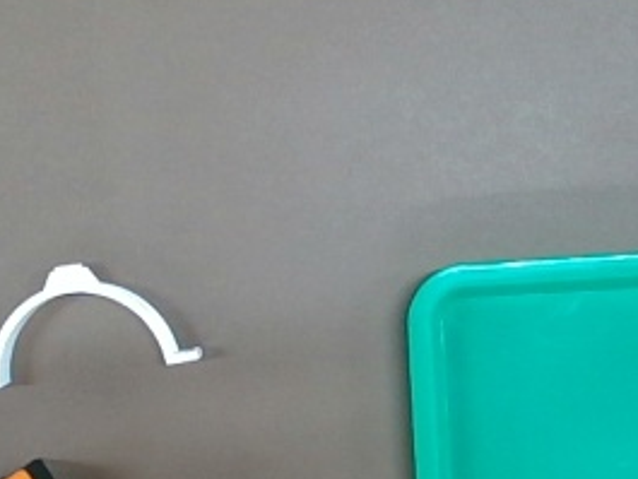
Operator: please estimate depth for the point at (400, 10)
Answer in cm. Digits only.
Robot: 59.6
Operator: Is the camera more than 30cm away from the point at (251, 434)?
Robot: Yes
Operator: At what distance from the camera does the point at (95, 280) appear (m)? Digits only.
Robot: 0.593
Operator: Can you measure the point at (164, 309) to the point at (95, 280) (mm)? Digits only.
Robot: 48
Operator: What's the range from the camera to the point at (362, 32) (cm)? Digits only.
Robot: 59.7
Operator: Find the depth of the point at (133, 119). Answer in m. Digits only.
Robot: 0.603
